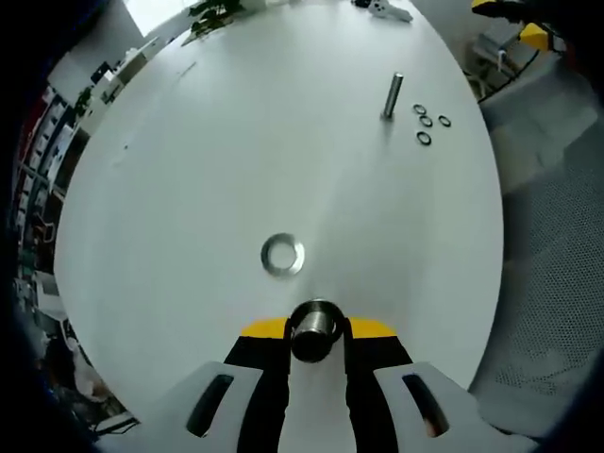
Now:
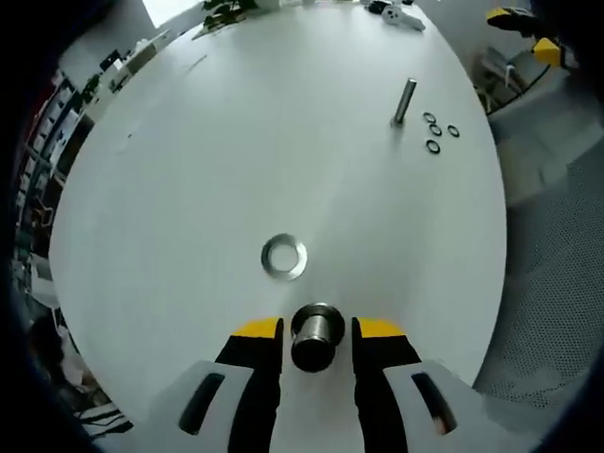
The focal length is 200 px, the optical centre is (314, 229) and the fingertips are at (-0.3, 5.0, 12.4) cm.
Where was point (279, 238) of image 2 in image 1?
[277, 237]
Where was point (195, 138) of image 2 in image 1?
[192, 145]
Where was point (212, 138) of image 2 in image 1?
[208, 144]
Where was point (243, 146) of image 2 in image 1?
[238, 151]
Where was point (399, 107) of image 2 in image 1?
[388, 101]
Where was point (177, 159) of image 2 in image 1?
[176, 167]
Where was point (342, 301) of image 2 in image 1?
[341, 297]
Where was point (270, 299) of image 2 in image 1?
[273, 299]
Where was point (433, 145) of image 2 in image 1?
[424, 137]
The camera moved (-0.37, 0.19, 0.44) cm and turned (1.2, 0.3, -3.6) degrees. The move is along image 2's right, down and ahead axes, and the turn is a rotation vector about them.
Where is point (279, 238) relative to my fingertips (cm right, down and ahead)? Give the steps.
Match in image 1: (277, 237)
Lens distortion: small
Without the rotation = (277, 237) rotated by (-1.2, -0.3, 3.6) degrees = (275, 239)
Parallax in x = 275 - 279 = -4 px, too small to triangulate
Estimated depth ≈ 15.9 cm
Right of the camera = (x - centre x) × depth / focal length = (279 - 314) × 15.9 / 200 = -2.8 cm
Down from the camera = (y - centre y) × depth / focal length = (238 - 229) × 15.9 / 200 = 0.7 cm
From the fingertips = (right, down, depth) - fingertips = (-2.8, 0.7, 15.9) - (-0.3, 5.0, 12.4) = (-2.5, -4.3, 3.5) cm
Between the fingers? no
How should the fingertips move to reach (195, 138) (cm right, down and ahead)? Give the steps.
Match in image 1: (192, 145)
Lens distortion: too large to triangulate
Estimated depth ≈ 19.7 cm
Right of the camera ≈ -14.8 cm
Down from the camera ≈ -11.4 cm
From the fingertips = (right, down, depth) - fingertips = (-14.8, -11.4, 19.7) - (-0.3, 5.0, 12.4) = (-14.5, -16.4, 7.3) cm
Between the fingers? no
